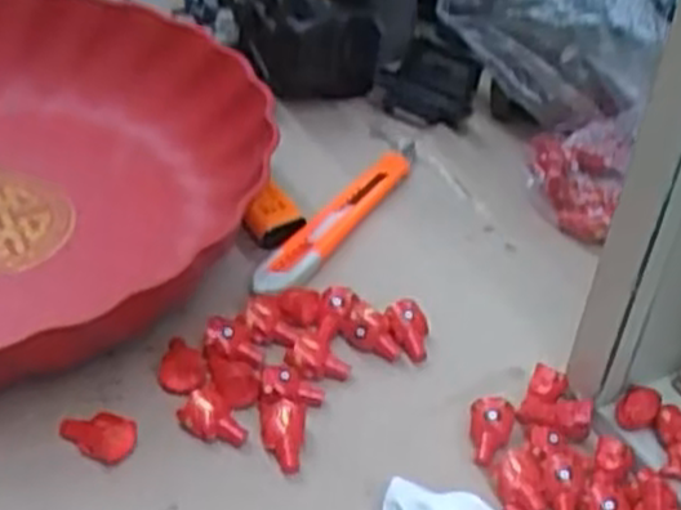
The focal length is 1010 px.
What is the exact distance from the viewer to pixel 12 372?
0.364m

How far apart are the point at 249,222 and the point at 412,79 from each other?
0.148 m

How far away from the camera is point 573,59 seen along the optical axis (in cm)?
48.7

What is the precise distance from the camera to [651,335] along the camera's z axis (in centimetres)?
37.0

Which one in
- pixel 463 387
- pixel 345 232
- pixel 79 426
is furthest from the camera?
pixel 345 232

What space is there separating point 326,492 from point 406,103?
25.5 cm

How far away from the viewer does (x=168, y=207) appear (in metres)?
0.462

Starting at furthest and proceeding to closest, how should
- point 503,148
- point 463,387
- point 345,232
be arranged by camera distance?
point 503,148 → point 345,232 → point 463,387

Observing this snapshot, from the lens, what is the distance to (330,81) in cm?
54.4

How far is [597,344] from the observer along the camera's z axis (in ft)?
1.215

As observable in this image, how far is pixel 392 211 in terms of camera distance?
488 millimetres

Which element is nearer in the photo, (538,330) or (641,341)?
(641,341)

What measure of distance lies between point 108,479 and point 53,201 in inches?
5.94

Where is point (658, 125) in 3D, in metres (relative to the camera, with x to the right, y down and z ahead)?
(0.098, -0.040, 0.307)

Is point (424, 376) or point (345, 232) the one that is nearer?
point (424, 376)

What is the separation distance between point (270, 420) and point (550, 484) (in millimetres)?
104

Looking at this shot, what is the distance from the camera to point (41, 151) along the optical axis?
50.3cm

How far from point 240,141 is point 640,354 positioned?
20.0 cm

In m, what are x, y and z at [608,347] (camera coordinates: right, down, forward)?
(0.099, 0.034, 0.368)

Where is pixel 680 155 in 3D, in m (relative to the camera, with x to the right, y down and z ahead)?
(0.104, -0.031, 0.307)

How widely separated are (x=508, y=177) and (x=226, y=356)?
0.608ft

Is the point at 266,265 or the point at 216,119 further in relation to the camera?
the point at 216,119

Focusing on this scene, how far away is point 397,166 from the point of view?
1.622 feet
